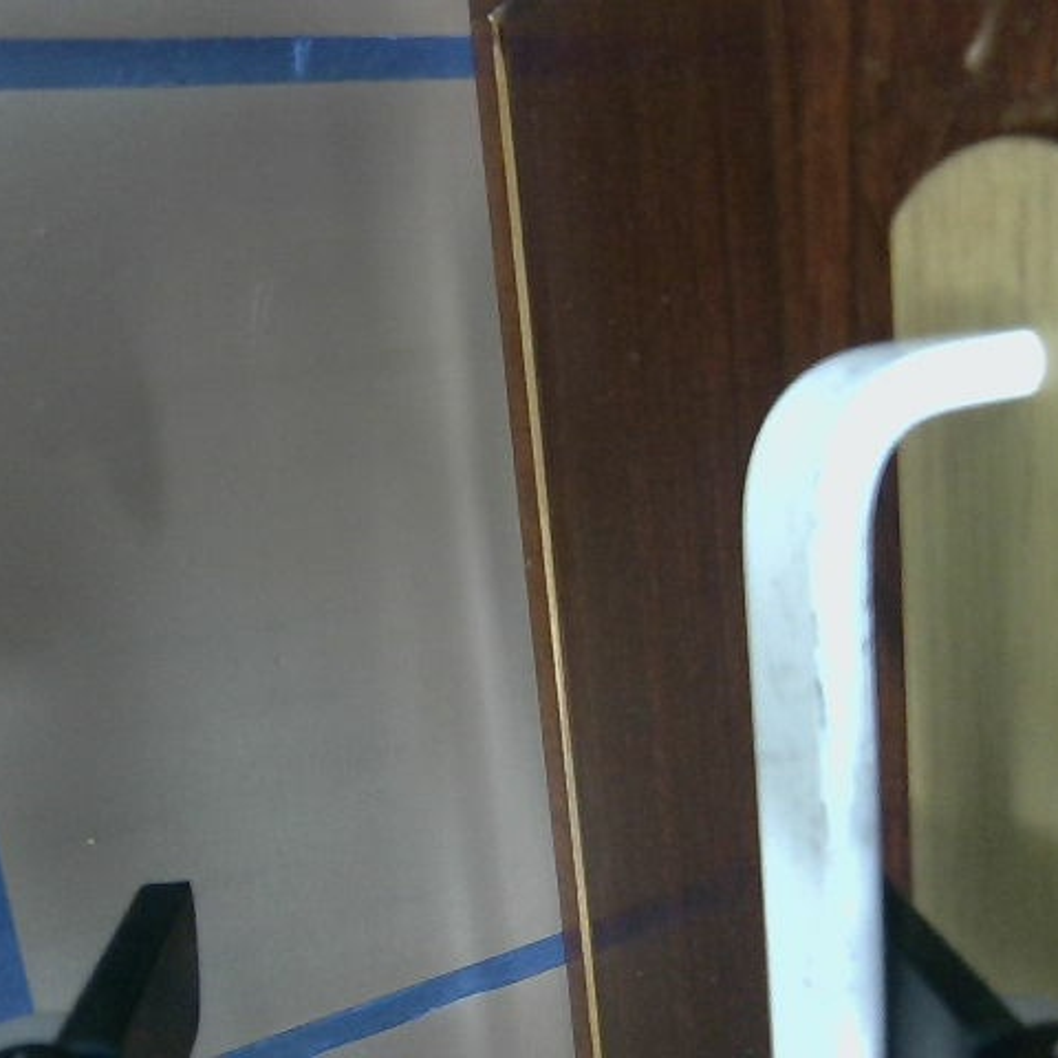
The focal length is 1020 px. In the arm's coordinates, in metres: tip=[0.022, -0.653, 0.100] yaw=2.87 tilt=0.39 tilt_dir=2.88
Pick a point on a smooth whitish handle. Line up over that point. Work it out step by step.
Smooth whitish handle: at (827, 439)
Going straight down, the gripper lands at: (321, 728)
Offset right in the picture ≈ 0.018 m
Offset up in the picture ≈ 0.071 m
Picture right, in the arm's axes = (cos(yaw), sin(yaw)) = (cos(2.87), sin(2.87)) = (-0.963, 0.268)
Picture up, in the arm's axes = (-sin(yaw), cos(yaw)) = (-0.268, -0.963)
Move = offset right × picture right + offset up × picture up = 0.018 × (-0.963, 0.268) + 0.071 × (-0.268, -0.963) = (-0.036, -0.064) m
New position = tip + move = (0.022, -0.653) + (-0.036, -0.064) = (-0.014, -0.717) m
Distance to move = √((-0.036)² + (-0.064)²) = 0.073 m
Lined up before moving (within 0.02 m)? 0.073 ≥ 0.02, so no
